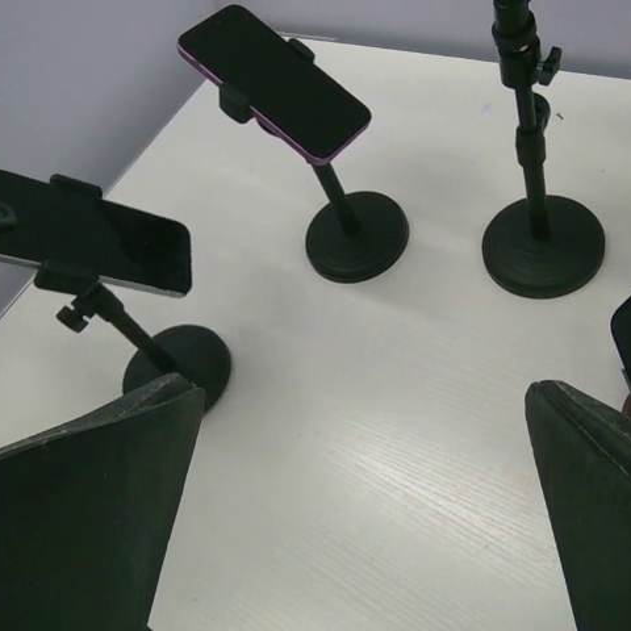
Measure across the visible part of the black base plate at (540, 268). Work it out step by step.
Actual size ≈ 10.8 cm
Edges: (483, 247), (604, 247)
Size in the image = 604 - 483 = 121 px
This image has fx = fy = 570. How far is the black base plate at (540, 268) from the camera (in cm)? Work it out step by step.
Distance = focal length × actual size / size in the image = 570 × 10.8 / 121 = 50.9 cm
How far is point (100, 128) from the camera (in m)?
0.80
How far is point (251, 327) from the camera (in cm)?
59.2
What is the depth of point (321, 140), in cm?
42.2
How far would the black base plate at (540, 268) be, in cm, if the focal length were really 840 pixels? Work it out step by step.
Distance = focal length × actual size / size in the image = 840 × 10.8 / 121 = 75.0 cm
